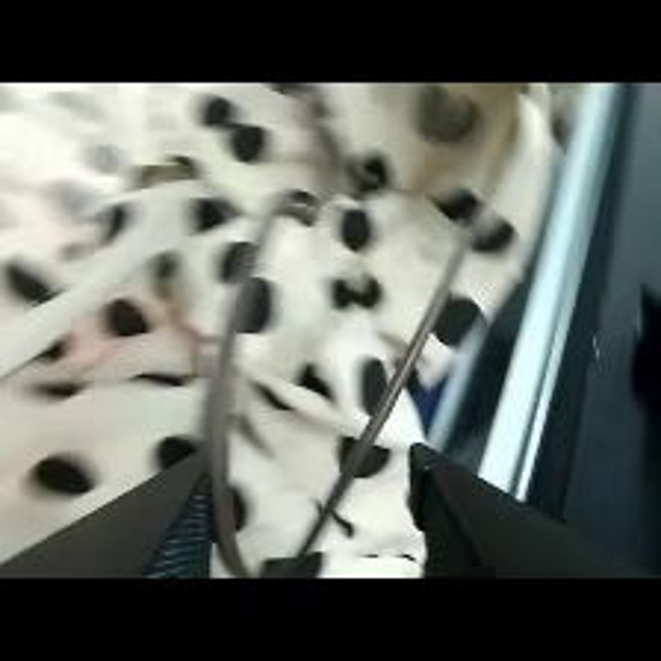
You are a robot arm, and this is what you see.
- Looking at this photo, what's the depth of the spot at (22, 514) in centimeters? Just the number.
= 26.1
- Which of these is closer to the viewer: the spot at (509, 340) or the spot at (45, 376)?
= spot at (45, 376)
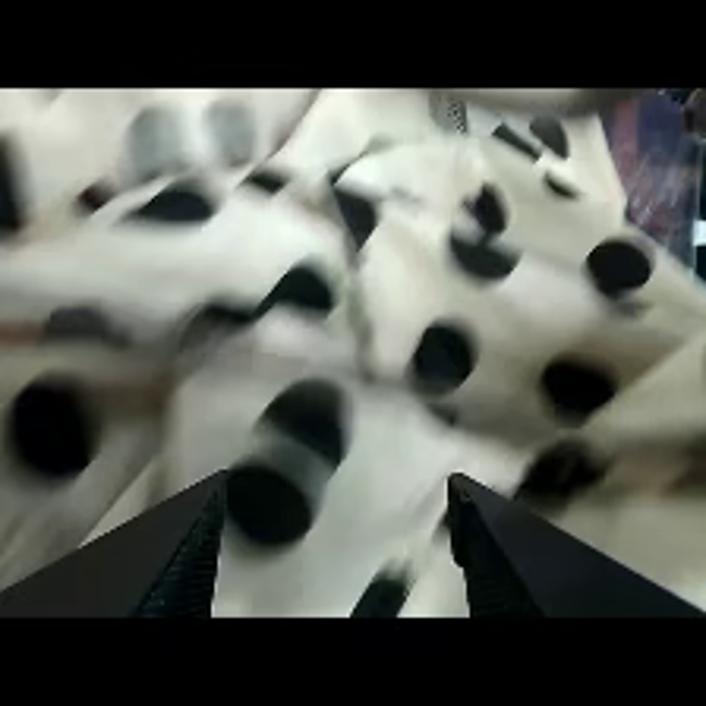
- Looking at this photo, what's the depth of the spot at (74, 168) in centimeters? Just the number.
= 23.8
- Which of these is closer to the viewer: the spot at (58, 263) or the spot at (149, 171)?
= spot at (58, 263)
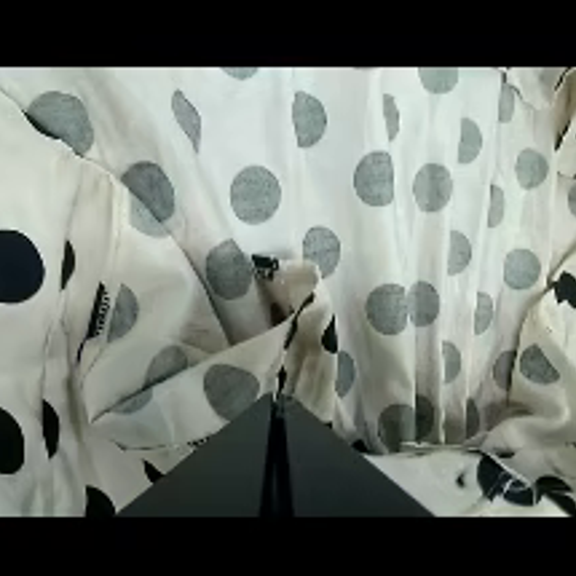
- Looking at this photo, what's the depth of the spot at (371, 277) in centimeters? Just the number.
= 35.5
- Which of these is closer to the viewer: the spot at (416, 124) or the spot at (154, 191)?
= spot at (154, 191)
